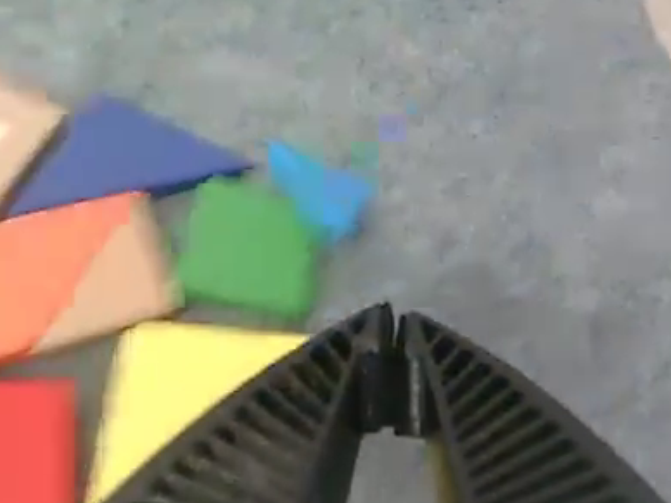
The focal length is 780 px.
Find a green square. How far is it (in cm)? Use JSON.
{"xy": [248, 248], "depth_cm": 21.5}
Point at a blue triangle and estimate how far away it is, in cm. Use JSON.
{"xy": [116, 151], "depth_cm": 22.0}
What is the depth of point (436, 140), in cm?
26.2
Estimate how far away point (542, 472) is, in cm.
8.7
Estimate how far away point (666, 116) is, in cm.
31.3
